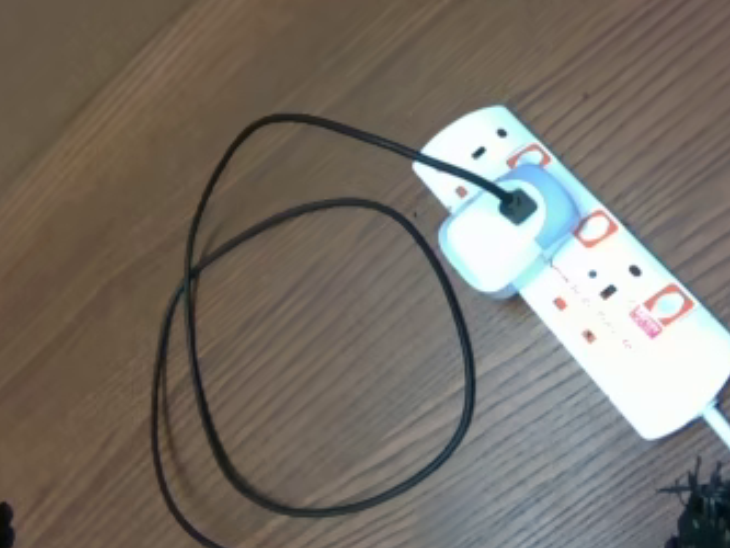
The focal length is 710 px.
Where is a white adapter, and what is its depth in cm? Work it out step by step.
Pixel: (652, 345)
Edges: (571, 349), (659, 261)
Apparent size = sqrt((659 - 571)**2 + (349 - 261)**2) = 124 px
Real size ~ 6.5 cm
Depth = focal length * real size / apparent size = 710 * 6.5 / 124 = 37.2 cm
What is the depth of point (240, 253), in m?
0.504
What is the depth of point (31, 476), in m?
0.536
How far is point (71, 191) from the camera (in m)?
0.588
